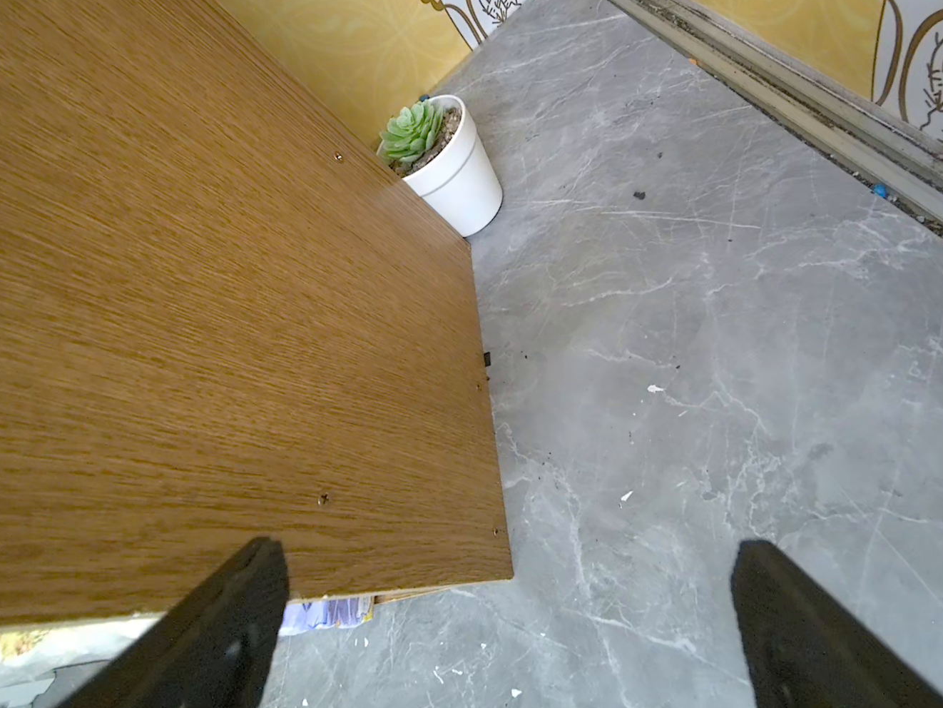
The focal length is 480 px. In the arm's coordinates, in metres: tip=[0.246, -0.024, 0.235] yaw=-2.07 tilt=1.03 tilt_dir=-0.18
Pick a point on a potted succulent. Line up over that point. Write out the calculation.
Potted succulent: pixel (453, 172)
Spot straight below the gripper: (686, 566)
Gap right in the picture ≈ -0.131 m
Gap up in the picture ≈ 0.265 m
Picture right, in the arm's axes = (cos(yaw), sin(yaw)) = (cos(-2.07), sin(-2.07)) = (-0.479, -0.878)
Picture up, in the arm's axes = (-sin(yaw), cos(yaw)) = (0.878, -0.479)
Move = gap right * picture right + gap up * picture up = -0.131 * (-0.479, -0.878) + 0.265 * (0.878, -0.479) = (0.295, -0.012) m
Target = tip + move = (0.246, -0.024) + (0.295, -0.012) = (0.541, -0.036) m
Length of the move = sqrt(0.295^2 + (-0.012)^2) = 0.295 m
Already lined up (within 0.02 m)? 0.295 >= 0.02, so no
